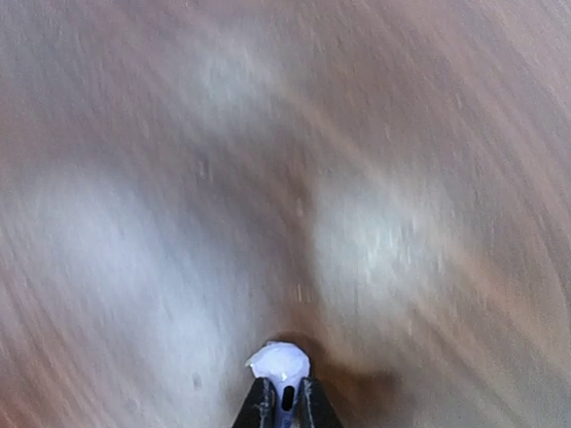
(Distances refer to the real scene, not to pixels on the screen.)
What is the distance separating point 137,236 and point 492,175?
0.12 metres

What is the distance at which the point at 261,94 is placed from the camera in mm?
105

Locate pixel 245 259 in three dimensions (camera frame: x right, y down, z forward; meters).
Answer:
(-0.012, 0.014, 0.104)

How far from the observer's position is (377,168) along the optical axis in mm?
102

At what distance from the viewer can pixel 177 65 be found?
10.8cm

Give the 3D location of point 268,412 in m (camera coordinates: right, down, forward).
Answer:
(-0.004, 0.049, 0.076)

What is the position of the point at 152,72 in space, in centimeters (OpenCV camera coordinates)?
(-4.6, -4.9, 10.9)

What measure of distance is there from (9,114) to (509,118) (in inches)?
7.75

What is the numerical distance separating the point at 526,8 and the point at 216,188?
0.14 m

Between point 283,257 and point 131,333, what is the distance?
2.33 inches

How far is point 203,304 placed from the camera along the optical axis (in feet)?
0.34

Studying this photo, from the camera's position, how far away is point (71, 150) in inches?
4.35

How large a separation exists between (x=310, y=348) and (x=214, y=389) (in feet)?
0.12

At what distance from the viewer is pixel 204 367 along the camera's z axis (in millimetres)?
104

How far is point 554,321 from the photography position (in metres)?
0.10

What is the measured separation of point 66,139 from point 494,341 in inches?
6.60

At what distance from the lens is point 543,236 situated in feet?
0.32

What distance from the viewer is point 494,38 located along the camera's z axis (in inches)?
3.93
